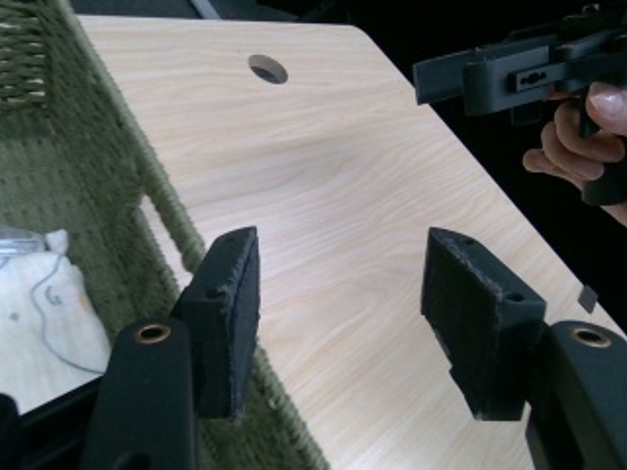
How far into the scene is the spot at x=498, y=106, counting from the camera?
Measured from the camera, the spot at x=498, y=106 is 20.2 centimeters away.
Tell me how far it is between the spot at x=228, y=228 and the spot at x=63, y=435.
In the real scene, the spot at x=228, y=228 and the spot at x=63, y=435 are separated by 28.8 centimeters, point to point.
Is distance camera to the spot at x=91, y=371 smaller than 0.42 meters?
yes
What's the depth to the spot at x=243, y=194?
Looking through the camera, the spot at x=243, y=194 is about 37.1 centimeters away.
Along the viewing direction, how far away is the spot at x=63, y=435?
Seen from the camera, the spot at x=63, y=435 lies at a depth of 5.9 centimeters.
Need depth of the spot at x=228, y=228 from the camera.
From the lens, the spot at x=228, y=228 is about 34.3 centimeters away.
